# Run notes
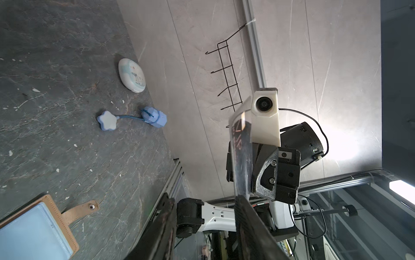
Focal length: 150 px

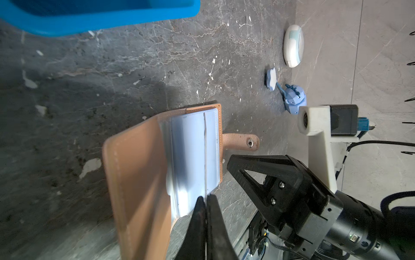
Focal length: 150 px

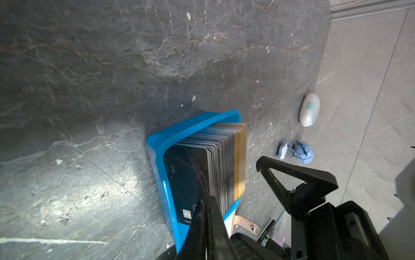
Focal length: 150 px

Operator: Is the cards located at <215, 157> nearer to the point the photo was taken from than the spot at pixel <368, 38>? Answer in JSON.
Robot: {"estimate": true}
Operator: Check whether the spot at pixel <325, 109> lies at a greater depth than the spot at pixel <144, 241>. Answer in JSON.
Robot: {"estimate": true}
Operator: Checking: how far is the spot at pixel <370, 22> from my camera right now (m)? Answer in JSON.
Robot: {"estimate_m": 0.497}
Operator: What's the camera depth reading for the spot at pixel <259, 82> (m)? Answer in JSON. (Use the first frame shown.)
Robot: {"estimate_m": 0.601}
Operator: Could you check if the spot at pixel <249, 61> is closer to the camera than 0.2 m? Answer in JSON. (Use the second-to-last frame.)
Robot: {"estimate": false}
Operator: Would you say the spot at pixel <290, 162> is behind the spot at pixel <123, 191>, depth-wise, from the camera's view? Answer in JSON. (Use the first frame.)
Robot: {"estimate": false}
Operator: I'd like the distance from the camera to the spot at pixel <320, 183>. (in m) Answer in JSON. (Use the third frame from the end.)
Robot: {"estimate_m": 0.709}
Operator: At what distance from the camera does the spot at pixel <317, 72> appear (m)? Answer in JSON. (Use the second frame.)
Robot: {"estimate_m": 0.548}
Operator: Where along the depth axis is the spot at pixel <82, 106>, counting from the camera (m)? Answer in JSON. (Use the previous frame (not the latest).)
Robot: {"estimate_m": 0.087}
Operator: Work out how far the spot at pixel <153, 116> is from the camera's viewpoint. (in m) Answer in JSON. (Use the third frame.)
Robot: {"estimate_m": 0.128}
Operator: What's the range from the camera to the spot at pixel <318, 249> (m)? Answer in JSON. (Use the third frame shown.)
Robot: {"estimate_m": 0.137}
